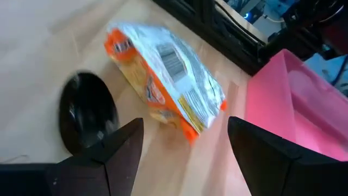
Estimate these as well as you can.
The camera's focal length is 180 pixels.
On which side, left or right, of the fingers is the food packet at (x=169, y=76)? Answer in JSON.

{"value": "left"}

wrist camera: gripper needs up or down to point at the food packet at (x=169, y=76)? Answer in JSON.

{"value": "up"}

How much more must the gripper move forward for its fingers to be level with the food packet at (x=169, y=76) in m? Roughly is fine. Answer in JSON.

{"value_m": 0.03}

